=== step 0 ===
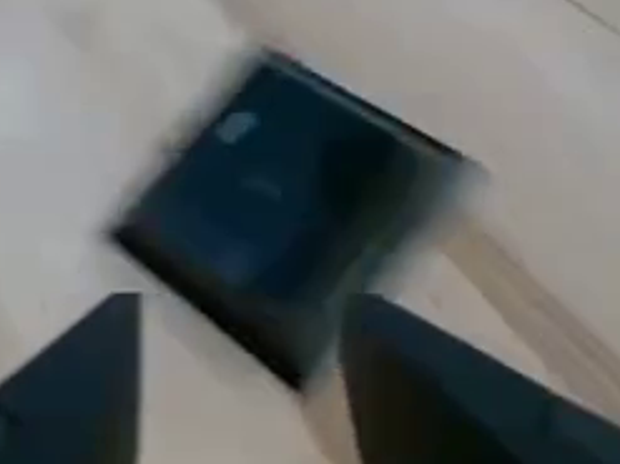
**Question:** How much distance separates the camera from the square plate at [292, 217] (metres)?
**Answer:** ~0.187 m

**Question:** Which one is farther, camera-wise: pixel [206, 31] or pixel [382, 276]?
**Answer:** Pixel [206, 31]

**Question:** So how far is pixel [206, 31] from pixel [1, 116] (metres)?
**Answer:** ~0.061 m

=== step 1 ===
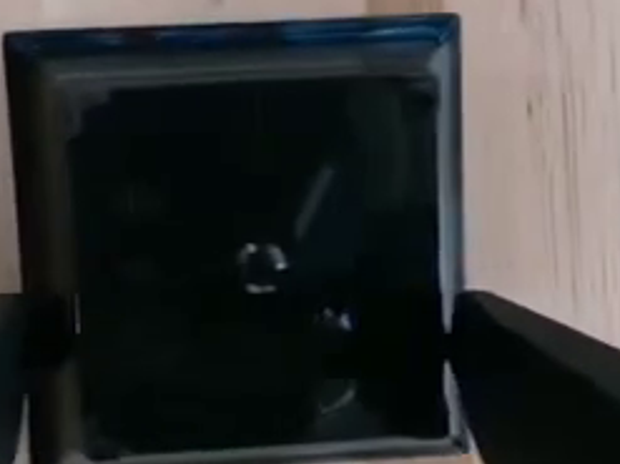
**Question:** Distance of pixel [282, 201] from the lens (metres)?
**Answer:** ~0.100 m

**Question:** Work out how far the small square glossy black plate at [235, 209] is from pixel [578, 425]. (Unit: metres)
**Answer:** ~0.043 m

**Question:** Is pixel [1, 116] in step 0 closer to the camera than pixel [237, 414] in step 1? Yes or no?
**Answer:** No

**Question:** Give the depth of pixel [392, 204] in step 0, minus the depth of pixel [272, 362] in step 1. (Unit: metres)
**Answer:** 0.082 m

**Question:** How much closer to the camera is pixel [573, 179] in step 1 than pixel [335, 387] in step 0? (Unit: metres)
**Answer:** 0.049 m

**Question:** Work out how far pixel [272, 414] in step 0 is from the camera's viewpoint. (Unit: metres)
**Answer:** ~0.174 m

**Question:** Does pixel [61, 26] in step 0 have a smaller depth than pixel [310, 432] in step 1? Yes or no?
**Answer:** No

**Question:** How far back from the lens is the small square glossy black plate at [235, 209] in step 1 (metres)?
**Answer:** ~0.099 m

